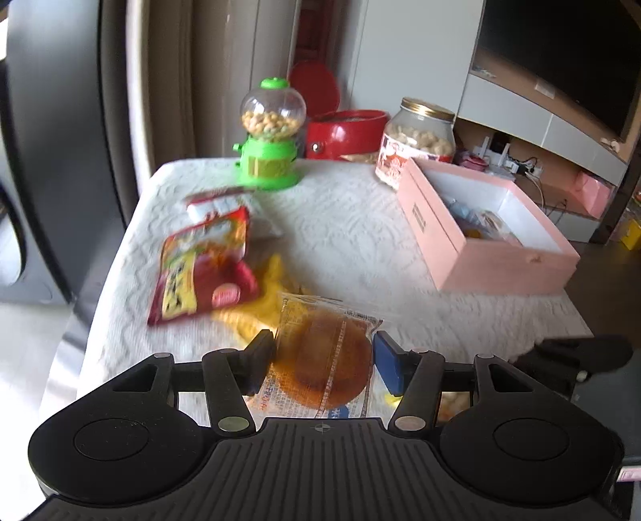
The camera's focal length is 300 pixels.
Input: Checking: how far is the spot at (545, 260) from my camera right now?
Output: 0.266 metres
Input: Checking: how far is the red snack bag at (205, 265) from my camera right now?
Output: 0.236 metres
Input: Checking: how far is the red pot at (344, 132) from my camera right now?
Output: 0.704 metres
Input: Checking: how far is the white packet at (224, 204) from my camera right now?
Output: 0.321 metres
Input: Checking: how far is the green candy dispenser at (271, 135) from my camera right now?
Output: 0.351 metres
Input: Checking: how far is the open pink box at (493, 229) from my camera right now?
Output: 0.385 metres
